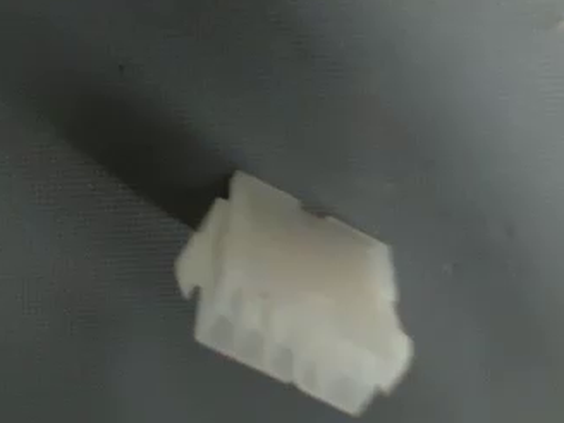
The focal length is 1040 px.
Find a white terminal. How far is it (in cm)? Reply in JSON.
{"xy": [298, 288], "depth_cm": 12.4}
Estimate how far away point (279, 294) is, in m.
0.12
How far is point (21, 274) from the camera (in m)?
0.15
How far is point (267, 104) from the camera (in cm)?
13.8
